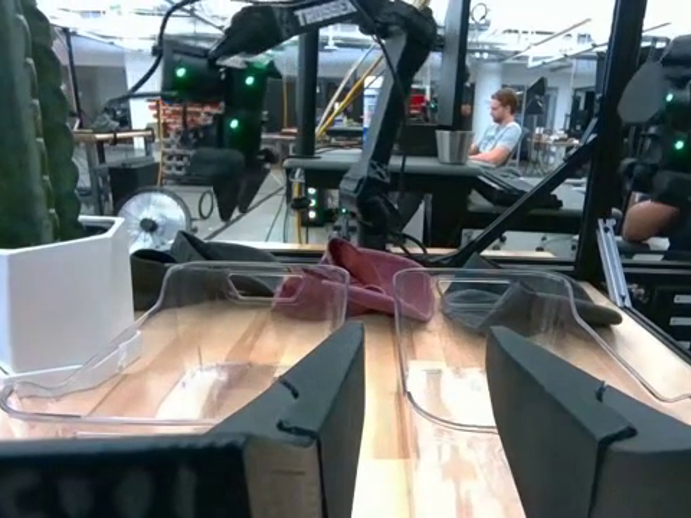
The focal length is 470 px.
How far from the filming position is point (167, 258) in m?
0.643

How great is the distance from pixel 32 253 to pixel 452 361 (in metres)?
0.408

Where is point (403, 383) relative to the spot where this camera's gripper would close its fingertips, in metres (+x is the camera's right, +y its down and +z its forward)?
(0.039, 0.106, 0.359)

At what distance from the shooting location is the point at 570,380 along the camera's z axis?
2.90 inches

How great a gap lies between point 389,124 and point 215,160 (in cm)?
27.3

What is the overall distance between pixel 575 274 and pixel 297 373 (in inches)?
31.00

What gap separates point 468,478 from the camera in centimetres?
35.0

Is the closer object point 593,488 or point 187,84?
point 593,488

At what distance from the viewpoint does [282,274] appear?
1.925 feet

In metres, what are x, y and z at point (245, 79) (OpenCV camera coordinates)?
(-0.122, -0.221, 0.588)

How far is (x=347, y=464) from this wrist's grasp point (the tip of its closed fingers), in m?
0.036

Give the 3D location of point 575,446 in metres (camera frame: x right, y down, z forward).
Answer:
(0.033, 0.027, 0.064)

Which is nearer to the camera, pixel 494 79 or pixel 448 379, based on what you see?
pixel 448 379

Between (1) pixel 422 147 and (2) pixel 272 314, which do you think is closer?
(2) pixel 272 314

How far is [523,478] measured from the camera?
0.269ft

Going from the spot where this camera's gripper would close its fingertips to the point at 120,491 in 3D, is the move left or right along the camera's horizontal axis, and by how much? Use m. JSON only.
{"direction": "left", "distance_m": 0.038}

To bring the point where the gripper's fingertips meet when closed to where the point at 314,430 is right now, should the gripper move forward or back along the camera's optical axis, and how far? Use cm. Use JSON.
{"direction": "back", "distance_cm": 4.7}

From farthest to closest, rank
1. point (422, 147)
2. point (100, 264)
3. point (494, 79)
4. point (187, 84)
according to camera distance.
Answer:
point (494, 79), point (422, 147), point (187, 84), point (100, 264)

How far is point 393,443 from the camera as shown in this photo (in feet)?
1.282

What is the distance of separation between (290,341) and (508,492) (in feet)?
0.924

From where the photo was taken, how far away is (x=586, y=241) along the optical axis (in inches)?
29.26

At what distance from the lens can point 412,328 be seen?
1.907 ft

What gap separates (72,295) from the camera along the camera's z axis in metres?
0.435

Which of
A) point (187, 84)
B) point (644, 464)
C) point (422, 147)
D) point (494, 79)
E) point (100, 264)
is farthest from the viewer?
point (494, 79)

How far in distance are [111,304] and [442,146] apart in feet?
2.682

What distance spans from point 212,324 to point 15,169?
25.1 cm

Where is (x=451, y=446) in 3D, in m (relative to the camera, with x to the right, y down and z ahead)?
(0.090, 0.159, 0.385)
